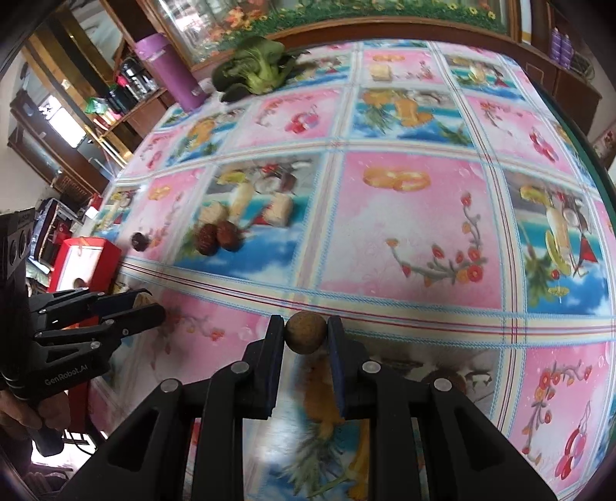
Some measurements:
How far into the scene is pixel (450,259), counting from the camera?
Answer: 5.2 inches.
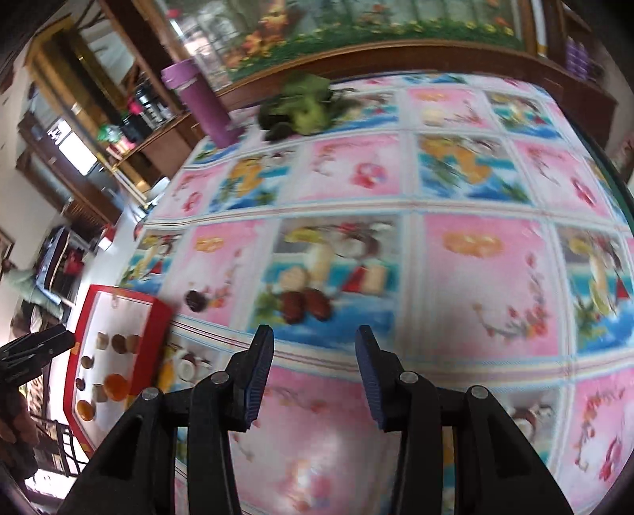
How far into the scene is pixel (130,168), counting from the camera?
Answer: 58.7 inches.
